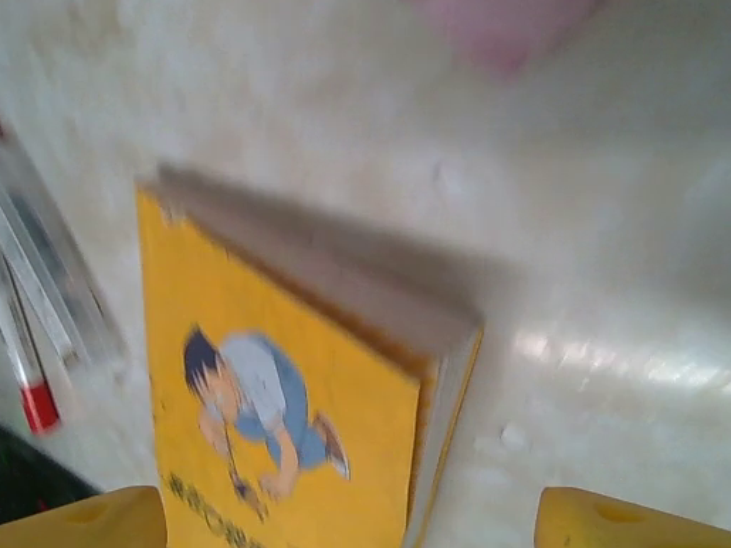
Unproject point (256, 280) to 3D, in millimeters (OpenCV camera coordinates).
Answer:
(-33, 2, 169)

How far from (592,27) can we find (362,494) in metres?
0.14

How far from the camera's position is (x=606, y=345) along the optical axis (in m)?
0.13

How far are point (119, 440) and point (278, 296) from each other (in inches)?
8.86

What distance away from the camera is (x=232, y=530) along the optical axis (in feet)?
0.81

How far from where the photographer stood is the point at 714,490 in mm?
128

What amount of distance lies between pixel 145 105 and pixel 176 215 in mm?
49

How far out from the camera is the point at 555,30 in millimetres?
120

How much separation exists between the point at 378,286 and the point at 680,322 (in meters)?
0.08

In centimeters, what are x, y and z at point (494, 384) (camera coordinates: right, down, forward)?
(3.6, 3.1, 15.5)

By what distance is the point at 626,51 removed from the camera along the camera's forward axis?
11.4 cm

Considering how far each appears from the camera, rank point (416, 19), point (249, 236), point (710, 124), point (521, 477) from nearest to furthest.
point (710, 124), point (416, 19), point (521, 477), point (249, 236)

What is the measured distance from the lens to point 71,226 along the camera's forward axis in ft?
0.91

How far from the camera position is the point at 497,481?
165 millimetres

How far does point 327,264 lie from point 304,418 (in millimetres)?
52

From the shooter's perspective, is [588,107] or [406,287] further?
[406,287]

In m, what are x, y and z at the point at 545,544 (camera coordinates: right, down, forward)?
(0.029, 0.044, 0.089)

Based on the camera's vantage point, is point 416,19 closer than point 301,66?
Yes

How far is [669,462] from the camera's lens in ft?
0.43

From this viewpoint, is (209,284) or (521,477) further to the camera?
(209,284)

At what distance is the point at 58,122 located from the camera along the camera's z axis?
0.25 m

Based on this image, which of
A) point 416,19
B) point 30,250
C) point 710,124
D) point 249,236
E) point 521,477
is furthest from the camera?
point 30,250

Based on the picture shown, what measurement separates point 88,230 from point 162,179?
0.246ft
